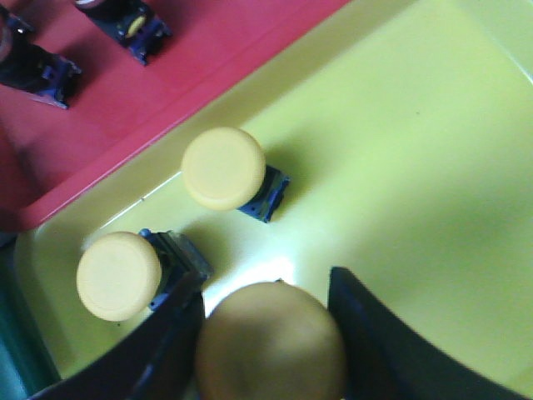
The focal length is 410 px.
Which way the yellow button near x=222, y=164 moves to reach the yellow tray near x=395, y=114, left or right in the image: right.
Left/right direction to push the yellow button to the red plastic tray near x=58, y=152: left.
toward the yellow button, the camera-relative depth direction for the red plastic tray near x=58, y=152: closer
